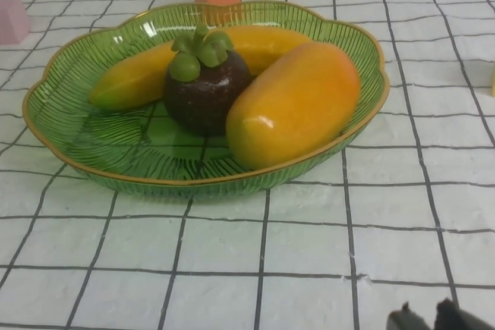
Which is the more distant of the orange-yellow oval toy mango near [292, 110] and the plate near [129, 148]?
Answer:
The plate lies farther out.
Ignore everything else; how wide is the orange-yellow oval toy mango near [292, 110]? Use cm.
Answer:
Somewhere near 5.8 centimeters.
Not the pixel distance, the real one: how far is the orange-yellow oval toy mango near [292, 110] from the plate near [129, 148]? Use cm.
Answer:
Roughly 13.2 centimeters.
